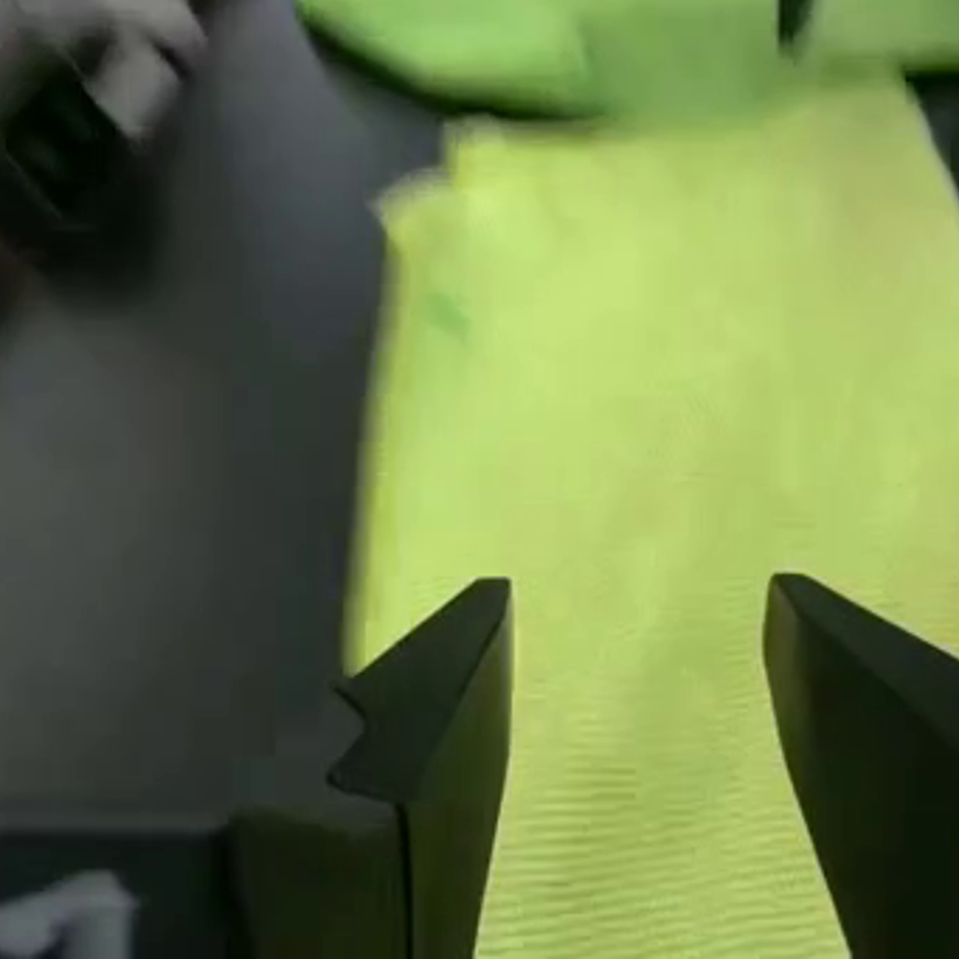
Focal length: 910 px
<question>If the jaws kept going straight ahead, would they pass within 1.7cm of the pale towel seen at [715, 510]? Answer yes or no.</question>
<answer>No</answer>
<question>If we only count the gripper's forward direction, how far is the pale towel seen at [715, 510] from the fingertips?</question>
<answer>0.08m</answer>
